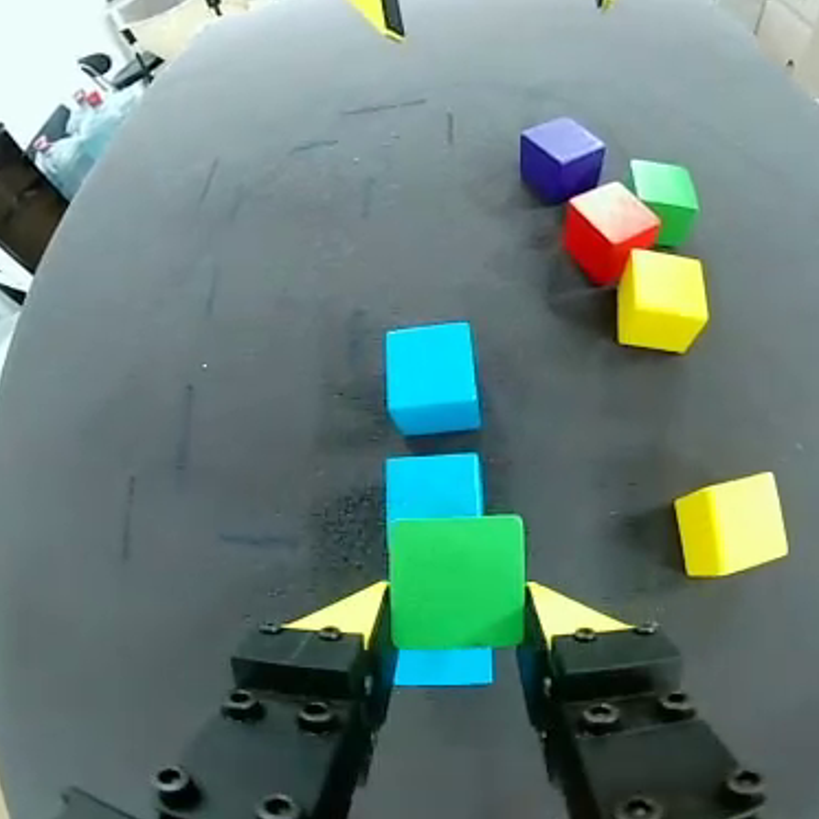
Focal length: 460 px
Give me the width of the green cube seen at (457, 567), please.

approximately 3.0 cm

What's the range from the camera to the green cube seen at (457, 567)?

approximately 10.1 cm

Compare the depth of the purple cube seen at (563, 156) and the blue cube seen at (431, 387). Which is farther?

the purple cube

